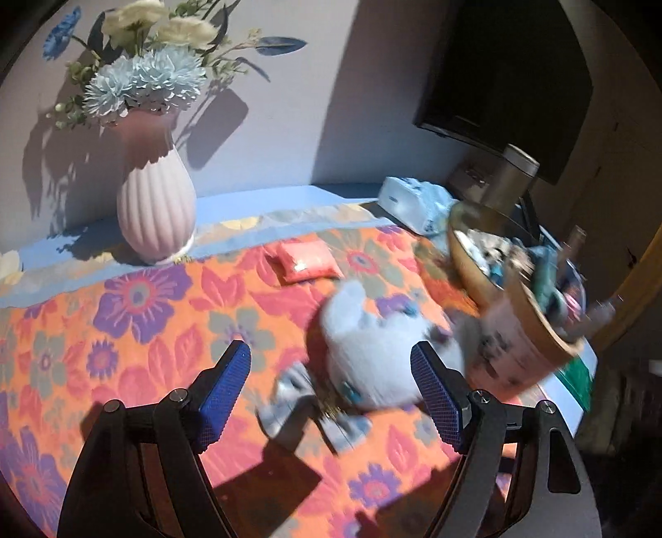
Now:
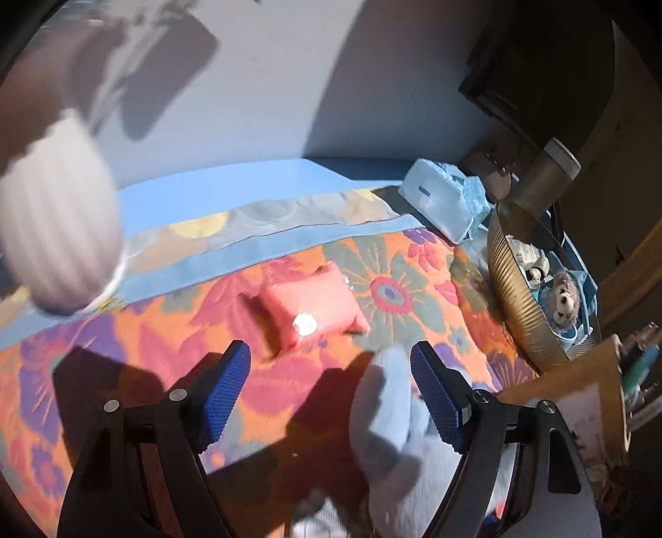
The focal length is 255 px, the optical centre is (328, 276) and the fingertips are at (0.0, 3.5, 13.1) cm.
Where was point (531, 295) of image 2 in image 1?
[477, 264]
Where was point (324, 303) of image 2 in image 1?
[312, 255]
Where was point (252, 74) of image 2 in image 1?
[271, 127]
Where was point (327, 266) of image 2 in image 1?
[317, 240]
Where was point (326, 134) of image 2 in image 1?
[326, 165]
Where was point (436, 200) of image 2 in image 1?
[403, 205]
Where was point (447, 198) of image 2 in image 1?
[411, 202]
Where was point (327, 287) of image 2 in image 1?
[314, 247]
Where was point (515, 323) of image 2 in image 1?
[469, 286]
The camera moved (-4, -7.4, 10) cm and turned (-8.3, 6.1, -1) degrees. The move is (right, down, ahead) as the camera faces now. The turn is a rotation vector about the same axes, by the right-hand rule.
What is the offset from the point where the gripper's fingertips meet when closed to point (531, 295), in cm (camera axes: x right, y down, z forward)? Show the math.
In image 1: (477, 264)
Lens distortion: too large to triangulate
Depth by eye ≈ 16.6 cm
Right of the camera ≈ 17.3 cm
Down from the camera ≈ 1.6 cm
From the fingertips = (right, down, depth) − fingertips = (17.3, 1.6, 16.6) − (0.0, 3.5, 13.1) = (17.3, -1.9, 3.5) cm
Would the fingertips close on that exact spot? no
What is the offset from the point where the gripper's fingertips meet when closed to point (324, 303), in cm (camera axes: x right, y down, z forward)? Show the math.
In image 1: (312, 255)
Lens distortion: small
With the camera's turn undone = (312, 255) rotated by (8.3, -6.1, 1) degrees = (284, 216)
Parallax in y = 216 − 303 = -87 px
Pixels from centre = 216 − 276 = -60 px
Depth = (focal length × move down − pixels from centre × move ahead) / parallax = (255 × (-7.4) − (-60) × 10) / (-87) = (-1887 − (-600)) / (-87) = -1287 / (-87) = 14.8 cm
Right of the camera = (x − centre x) × depth / focal length = (324 − 328) × 14.8 / 255 = -0.2 cm
Down from the camera = (y − centre y) × depth / focal length = (303 − 276) × 14.8 / 255 = 1.6 cm
From the fingertips = (right, down, depth) − fingertips = (-0.2, 1.6, 14.8) − (0.0, 3.5, 13.1) = (-0.2, -1.9, 1.7) cm
Would the fingertips close on that exact spot? no
